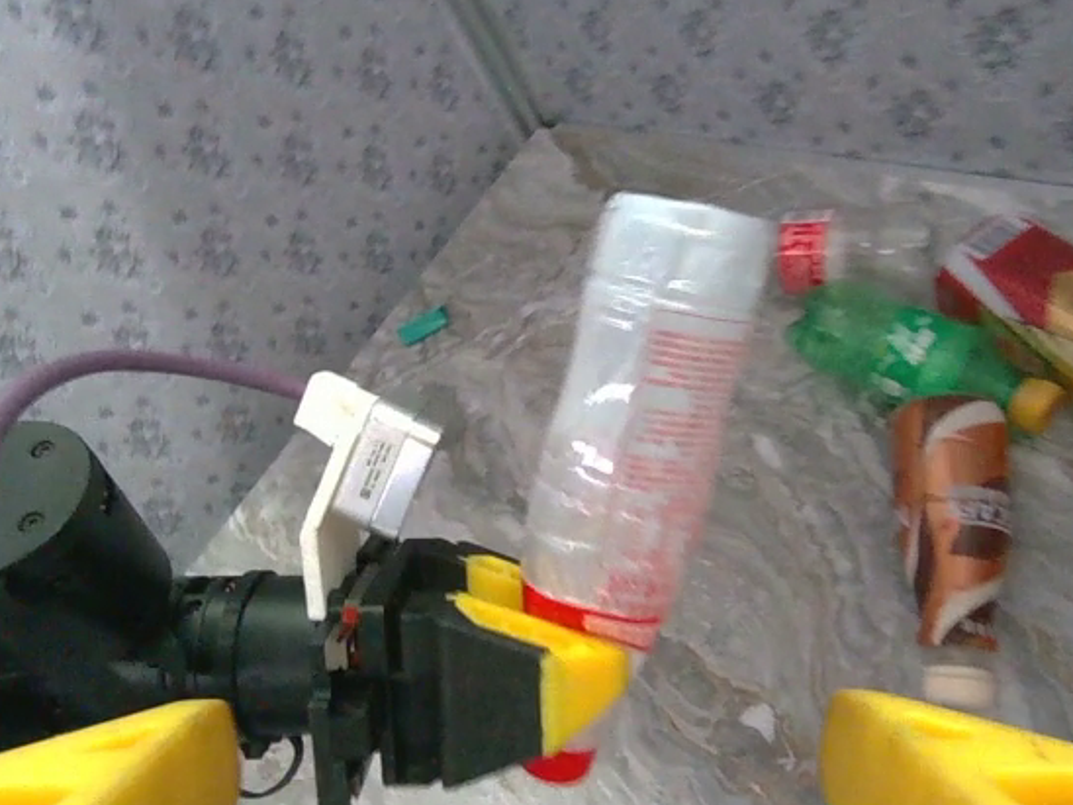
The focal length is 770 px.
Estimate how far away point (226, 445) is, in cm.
77.6
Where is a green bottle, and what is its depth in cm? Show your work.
Location: (899, 353)
Edges: (802, 318), (1053, 413)
Size in the image = √((1053 − 802)² + (413 − 318)²) = 268 px
Real size ≈ 15.4 cm
Depth = focal length × real size / size in the image = 770 × 15.4 / 268 = 44.2 cm
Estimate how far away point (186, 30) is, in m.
0.62
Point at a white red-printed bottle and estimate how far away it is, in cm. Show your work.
Location: (678, 267)
Edges: (586, 632), (695, 204)
Size in the image = √((695 − 586)² + (632 − 204)²) = 442 px
Real size ≈ 13.7 cm
Depth = focal length × real size / size in the image = 770 × 13.7 / 442 = 23.9 cm
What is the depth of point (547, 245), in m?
0.74
